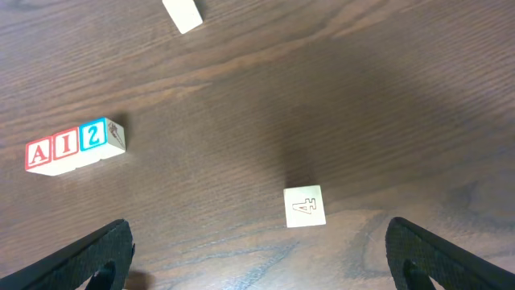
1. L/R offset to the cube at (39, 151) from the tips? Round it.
22 centimeters left
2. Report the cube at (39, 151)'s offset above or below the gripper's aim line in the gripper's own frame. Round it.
4 centimeters down
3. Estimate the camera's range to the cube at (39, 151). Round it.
~26 centimeters
